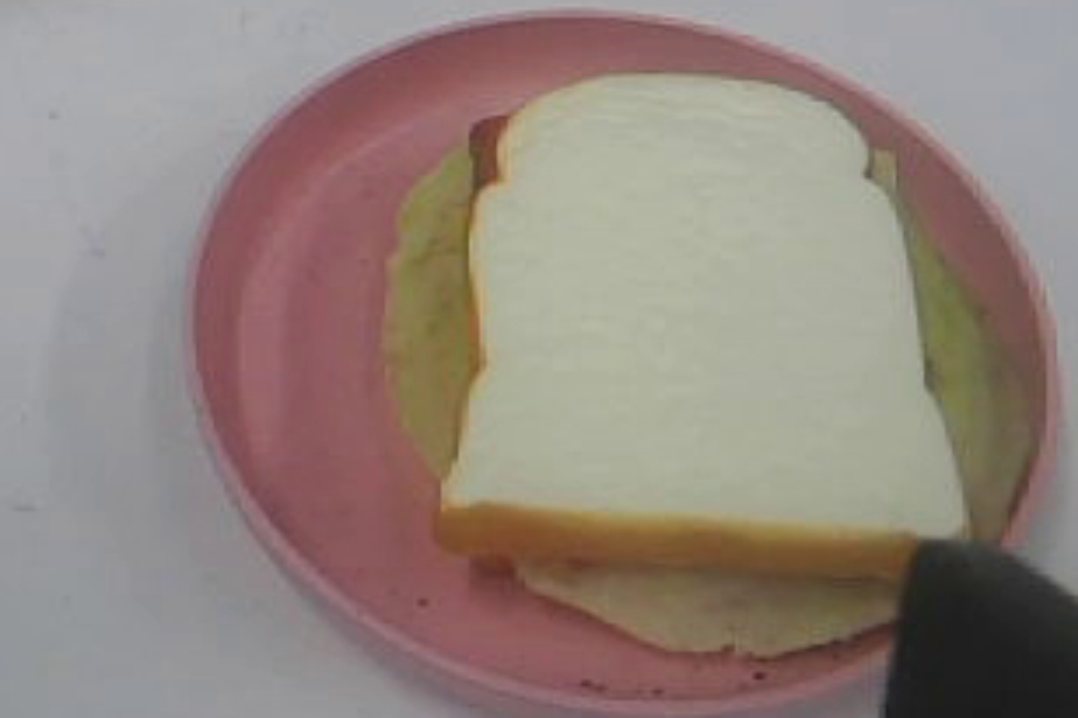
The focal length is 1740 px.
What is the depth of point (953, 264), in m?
0.446
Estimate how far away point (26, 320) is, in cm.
45.4
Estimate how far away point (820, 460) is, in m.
0.372
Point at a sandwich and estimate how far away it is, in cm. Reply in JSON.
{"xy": [701, 383], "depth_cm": 38.5}
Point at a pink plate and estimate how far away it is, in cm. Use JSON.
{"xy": [327, 478], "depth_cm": 41.7}
